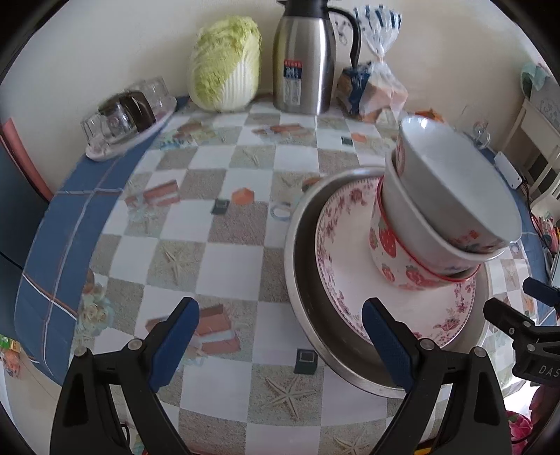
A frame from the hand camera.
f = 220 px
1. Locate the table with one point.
(181, 226)
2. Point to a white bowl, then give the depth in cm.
(402, 206), 11.1 cm
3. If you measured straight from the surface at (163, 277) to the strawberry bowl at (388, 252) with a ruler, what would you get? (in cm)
approx. 22.4 cm
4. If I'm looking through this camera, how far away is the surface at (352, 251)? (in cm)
approx. 19.8 cm
